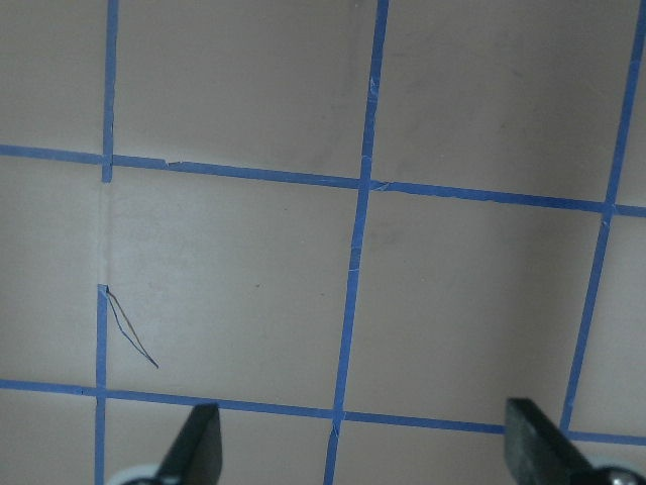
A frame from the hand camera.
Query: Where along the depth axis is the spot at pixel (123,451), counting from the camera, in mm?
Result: Roughly 496 mm.
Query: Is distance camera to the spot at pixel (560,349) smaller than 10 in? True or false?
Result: false
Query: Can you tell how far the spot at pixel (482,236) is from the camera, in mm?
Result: It's roughly 457 mm from the lens.
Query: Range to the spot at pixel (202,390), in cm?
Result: The camera is 48.5 cm from the spot at pixel (202,390).
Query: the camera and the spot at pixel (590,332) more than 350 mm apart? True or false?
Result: true
